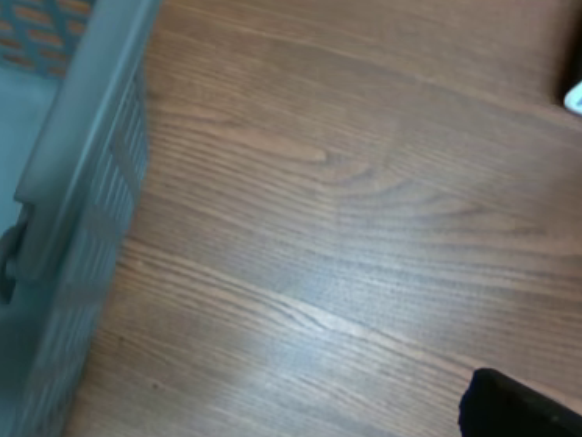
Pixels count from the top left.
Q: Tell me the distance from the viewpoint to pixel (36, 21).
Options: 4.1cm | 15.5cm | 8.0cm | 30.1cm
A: 30.1cm
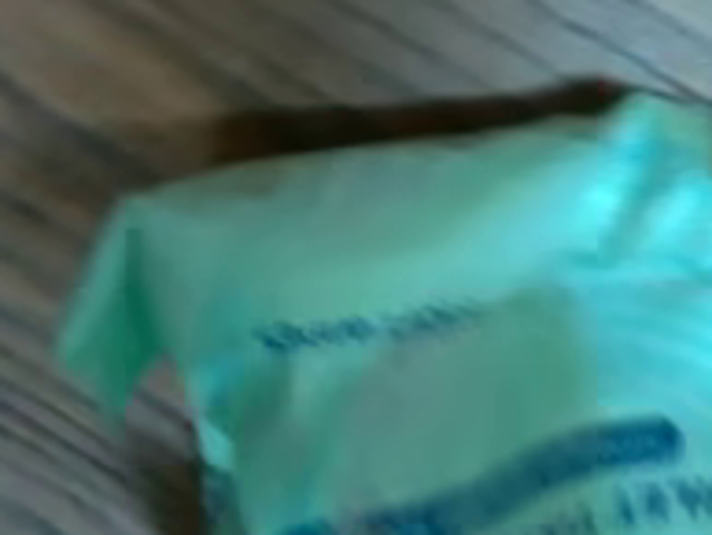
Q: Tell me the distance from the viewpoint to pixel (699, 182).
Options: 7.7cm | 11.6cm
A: 11.6cm
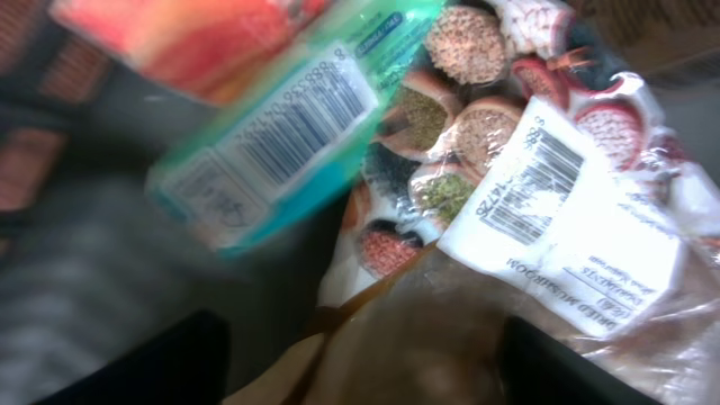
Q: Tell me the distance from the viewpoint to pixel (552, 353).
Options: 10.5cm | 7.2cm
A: 7.2cm
